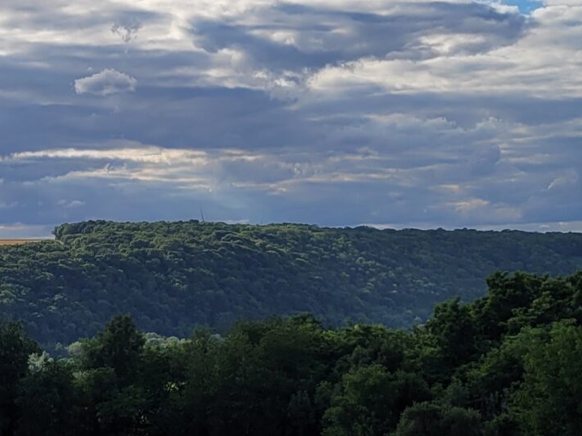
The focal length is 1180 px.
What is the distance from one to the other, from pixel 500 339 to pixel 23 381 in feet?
95.1

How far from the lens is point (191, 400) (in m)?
74.1

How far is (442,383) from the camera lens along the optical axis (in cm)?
7044

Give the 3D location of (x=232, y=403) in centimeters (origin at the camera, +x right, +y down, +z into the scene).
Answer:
(-375, 1129, 7344)

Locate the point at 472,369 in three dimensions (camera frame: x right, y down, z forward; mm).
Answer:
(9739, 8410, 69727)

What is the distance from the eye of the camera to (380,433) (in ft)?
215

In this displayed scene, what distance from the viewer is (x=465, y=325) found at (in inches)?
3008

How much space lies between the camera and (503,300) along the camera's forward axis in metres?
77.8

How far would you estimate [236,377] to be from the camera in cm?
7414

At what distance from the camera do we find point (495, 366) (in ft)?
222

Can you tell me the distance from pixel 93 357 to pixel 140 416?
4761 millimetres

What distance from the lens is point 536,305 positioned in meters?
75.5

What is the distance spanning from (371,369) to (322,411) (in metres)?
7.07

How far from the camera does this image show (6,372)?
69.7 meters

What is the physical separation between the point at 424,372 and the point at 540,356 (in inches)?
398

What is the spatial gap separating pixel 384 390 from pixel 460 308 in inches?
495

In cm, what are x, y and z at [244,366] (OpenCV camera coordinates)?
(-309, 917, 7432)
